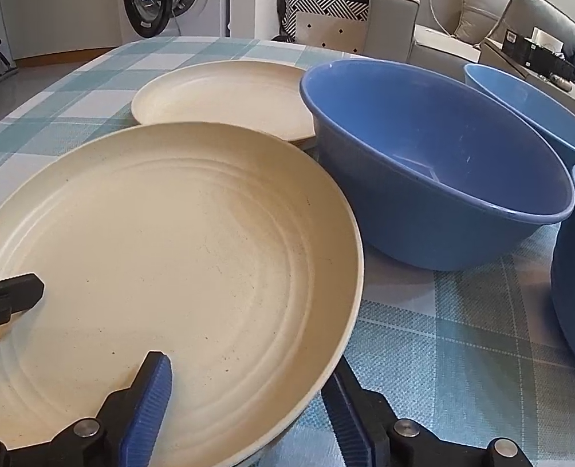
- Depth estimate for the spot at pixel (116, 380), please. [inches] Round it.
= 5
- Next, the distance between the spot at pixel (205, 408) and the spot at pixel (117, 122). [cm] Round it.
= 30
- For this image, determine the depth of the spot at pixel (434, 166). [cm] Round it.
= 25
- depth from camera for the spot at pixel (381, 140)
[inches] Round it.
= 10
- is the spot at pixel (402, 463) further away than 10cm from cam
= No
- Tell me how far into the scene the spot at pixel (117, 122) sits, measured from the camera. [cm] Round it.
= 31
